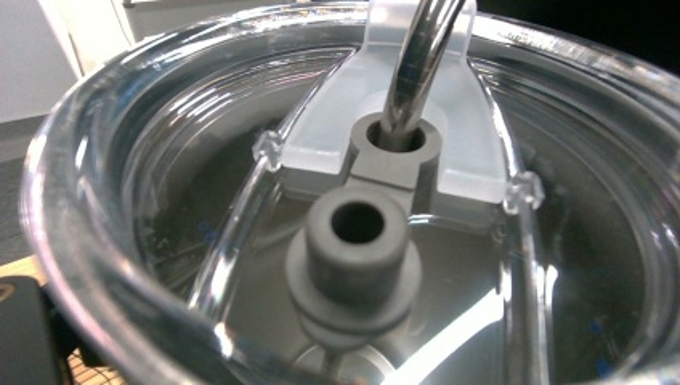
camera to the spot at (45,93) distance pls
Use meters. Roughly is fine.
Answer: 1.3
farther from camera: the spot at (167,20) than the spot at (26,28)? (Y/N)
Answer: Y
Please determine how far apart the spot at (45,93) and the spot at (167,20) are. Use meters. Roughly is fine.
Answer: 0.5
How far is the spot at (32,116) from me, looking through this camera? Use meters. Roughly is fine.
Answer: 1.3
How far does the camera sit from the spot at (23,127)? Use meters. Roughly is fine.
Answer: 1.3
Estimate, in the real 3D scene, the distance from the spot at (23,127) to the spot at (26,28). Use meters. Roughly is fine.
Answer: 0.4
